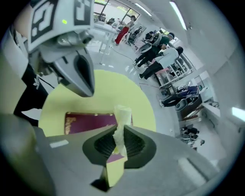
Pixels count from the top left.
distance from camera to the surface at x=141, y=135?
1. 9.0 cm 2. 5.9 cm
2
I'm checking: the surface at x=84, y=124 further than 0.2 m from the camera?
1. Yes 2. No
2
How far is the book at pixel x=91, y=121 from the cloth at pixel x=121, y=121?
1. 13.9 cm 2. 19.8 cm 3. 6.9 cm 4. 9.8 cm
4
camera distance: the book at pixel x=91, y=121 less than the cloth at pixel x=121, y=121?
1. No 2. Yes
1
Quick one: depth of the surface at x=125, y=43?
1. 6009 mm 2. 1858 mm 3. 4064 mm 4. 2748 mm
4
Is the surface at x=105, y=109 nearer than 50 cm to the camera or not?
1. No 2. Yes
2
